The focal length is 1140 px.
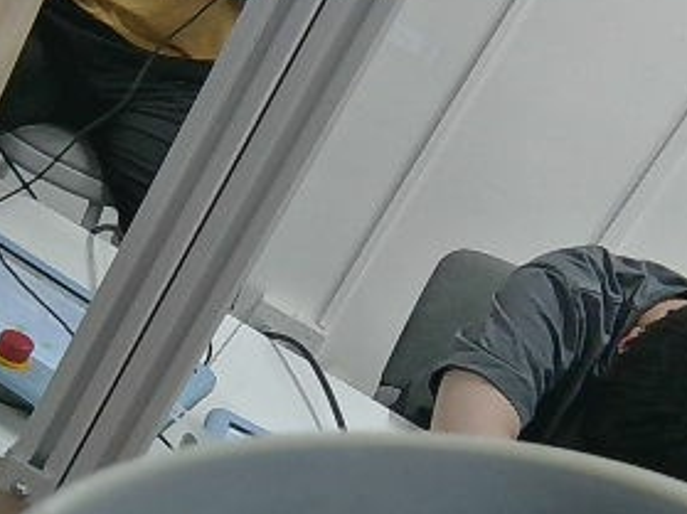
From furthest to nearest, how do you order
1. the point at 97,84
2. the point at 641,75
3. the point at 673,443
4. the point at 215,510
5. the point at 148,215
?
the point at 641,75, the point at 97,84, the point at 673,443, the point at 148,215, the point at 215,510

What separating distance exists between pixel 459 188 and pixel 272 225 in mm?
1959

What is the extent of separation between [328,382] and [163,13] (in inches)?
25.80

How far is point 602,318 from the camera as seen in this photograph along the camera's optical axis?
1331 mm

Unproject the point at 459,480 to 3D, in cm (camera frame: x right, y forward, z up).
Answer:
(1.4, 14.2, -2.8)

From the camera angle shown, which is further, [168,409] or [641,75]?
[641,75]

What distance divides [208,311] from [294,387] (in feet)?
2.205

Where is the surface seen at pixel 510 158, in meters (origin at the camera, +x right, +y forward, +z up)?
(0.353, 2.470, 0.206)

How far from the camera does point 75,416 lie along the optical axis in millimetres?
585

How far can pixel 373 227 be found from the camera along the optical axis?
99.50 inches

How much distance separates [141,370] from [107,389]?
0.022 metres

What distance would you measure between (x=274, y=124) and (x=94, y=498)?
43.1 centimetres

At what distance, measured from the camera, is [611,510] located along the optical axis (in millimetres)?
133

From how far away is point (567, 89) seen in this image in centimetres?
242.5

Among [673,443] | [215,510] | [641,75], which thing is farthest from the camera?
[641,75]

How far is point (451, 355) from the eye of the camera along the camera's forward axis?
1.310m

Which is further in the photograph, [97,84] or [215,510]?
[97,84]

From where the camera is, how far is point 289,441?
0.141 metres

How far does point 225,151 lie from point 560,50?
1958 millimetres

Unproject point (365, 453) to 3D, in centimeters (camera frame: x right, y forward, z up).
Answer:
(0.3, 14.1, -2.5)

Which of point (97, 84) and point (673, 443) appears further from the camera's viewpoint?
point (97, 84)

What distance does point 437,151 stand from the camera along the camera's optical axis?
2.469 m

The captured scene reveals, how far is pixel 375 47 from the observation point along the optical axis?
1.762 feet
